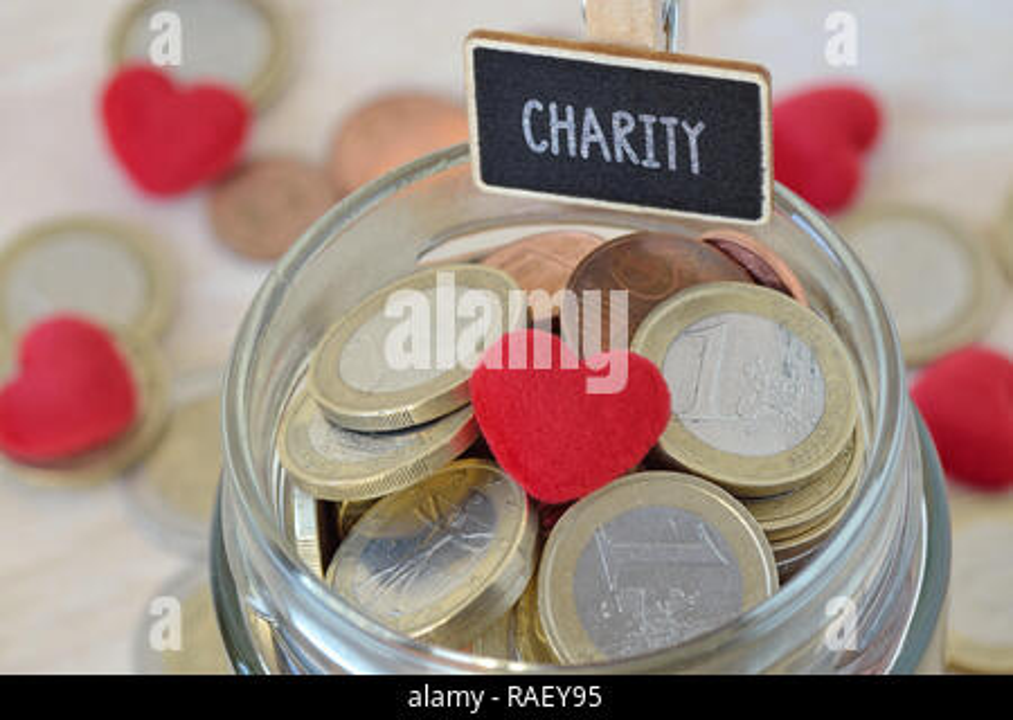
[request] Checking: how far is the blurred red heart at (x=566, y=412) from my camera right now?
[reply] approx. 24.0 cm
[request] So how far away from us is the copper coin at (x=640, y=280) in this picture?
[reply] approx. 25.5 cm
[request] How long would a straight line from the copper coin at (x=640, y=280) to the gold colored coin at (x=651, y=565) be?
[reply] approx. 3.6 cm
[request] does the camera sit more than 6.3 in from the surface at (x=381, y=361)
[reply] yes
